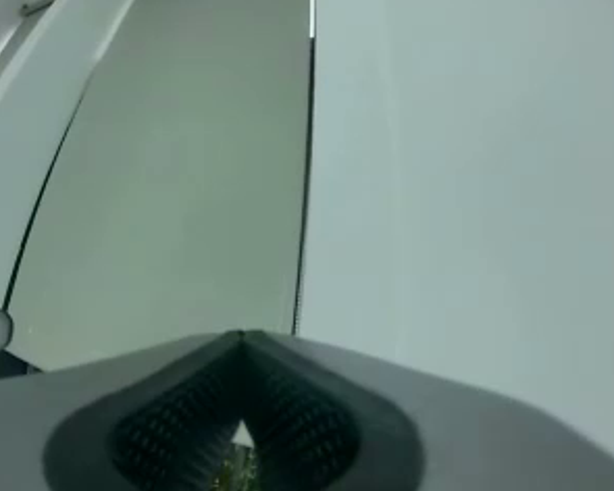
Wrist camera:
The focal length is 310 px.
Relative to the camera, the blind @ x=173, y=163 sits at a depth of 65 cm.
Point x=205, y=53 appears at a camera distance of 73 cm.
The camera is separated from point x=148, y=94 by 71 cm.
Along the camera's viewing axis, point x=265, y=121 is 65 cm out.
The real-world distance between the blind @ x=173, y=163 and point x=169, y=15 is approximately 61 cm.
